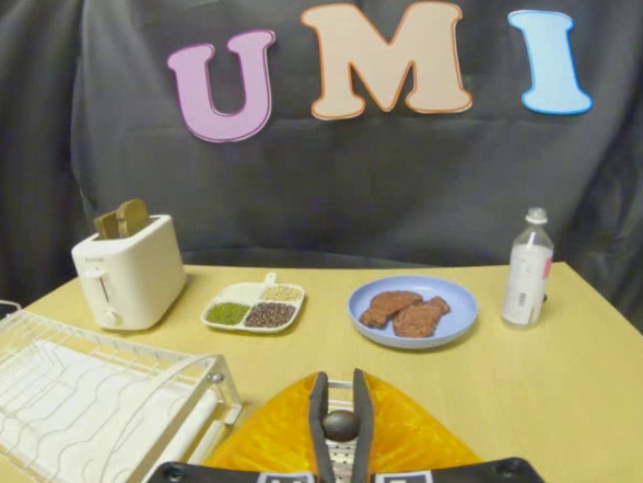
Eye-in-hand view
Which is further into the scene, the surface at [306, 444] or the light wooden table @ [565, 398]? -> the light wooden table @ [565, 398]
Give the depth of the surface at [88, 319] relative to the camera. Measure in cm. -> 59 cm
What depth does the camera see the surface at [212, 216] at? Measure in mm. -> 877 mm
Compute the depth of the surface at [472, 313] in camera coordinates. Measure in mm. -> 468 mm
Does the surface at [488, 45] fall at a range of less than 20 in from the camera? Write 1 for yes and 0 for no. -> 0
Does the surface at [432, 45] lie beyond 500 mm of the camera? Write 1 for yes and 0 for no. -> 1
